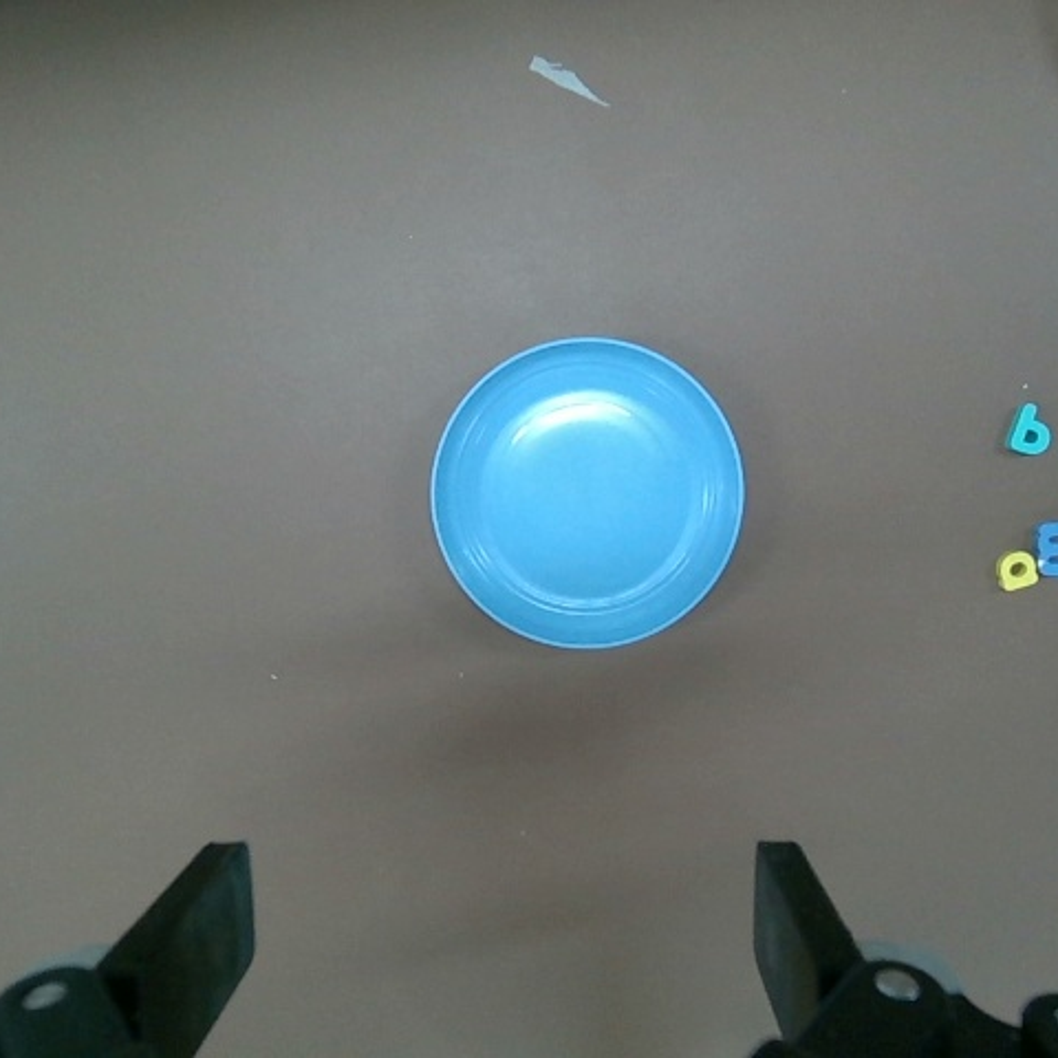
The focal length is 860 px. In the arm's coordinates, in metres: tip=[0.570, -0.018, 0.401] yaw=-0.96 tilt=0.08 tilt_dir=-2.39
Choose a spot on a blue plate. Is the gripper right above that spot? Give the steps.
Blue plate: at (589, 474)
Going straight down, the gripper lands at: (537, 531)
Offset right in the image ≈ 0.035 m
Offset up in the image ≈ 0.036 m
Image right, in the arm's axes = (cos(yaw), sin(yaw)) = (cos(-0.96), sin(-0.96)) = (0.574, -0.819)
Image up, in the arm's axes = (-sin(yaw), cos(yaw)) = (0.819, 0.574)
Move = offset right × image right + offset up × image up = 0.035 × (0.574, -0.819) + 0.036 × (0.819, 0.574) = (0.050, -0.008) m
Goal = tip + move = (0.570, -0.018) + (0.050, -0.008) = (0.620, -0.026) m
Distance to move = √(0.050² + (-0.008)²) = 0.051 m
Lined up (within 0.02 m)? 0.051 ≥ 0.02, so no
